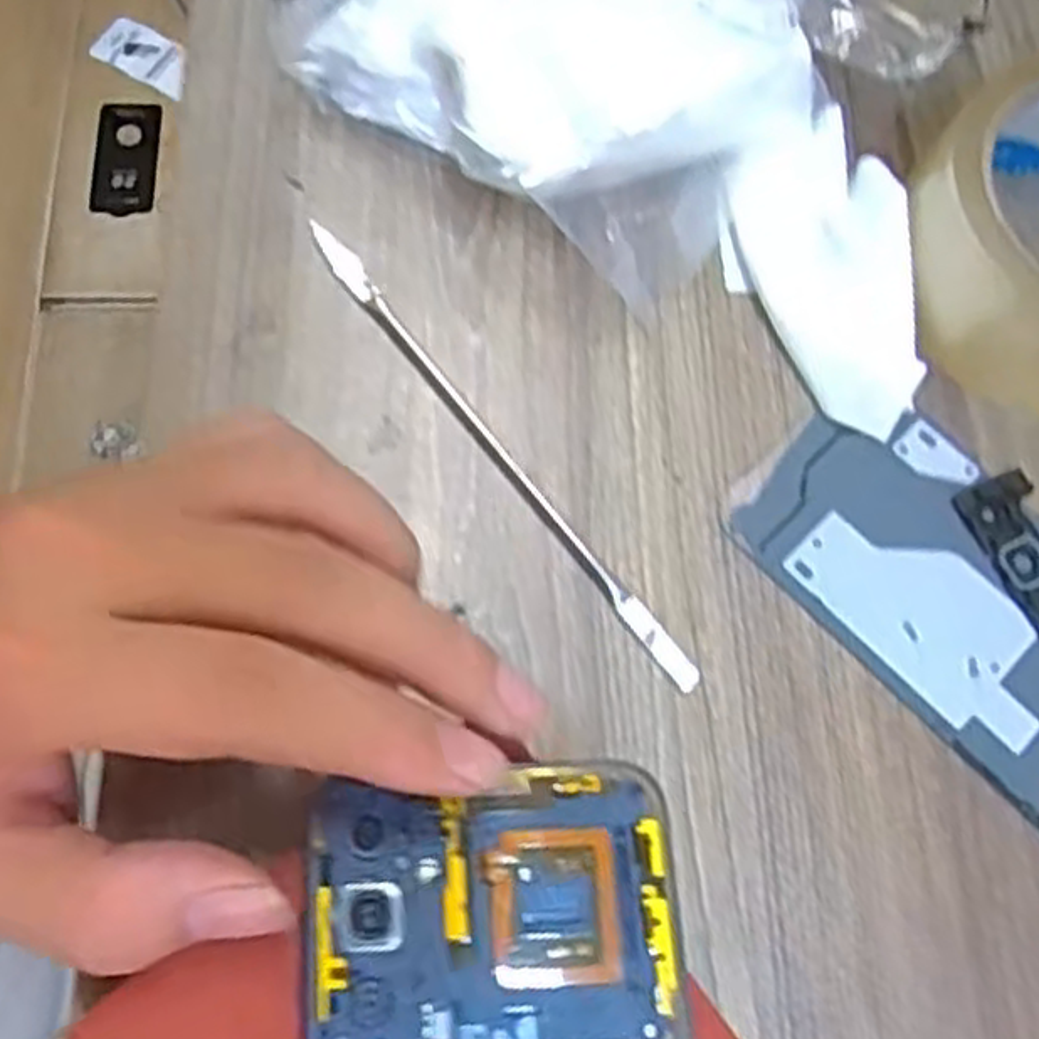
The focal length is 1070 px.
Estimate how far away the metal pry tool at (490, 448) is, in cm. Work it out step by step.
Edges: (307, 220), (694, 688)
Physical size across the view: about 17.4 cm
Apparent size = sqrt((694 - 307)^2 + (688 - 220)^2) = 607 px
Distance = focal length * physical size / apparent size = 1070 * 17.4 / 607 = 30.7 cm
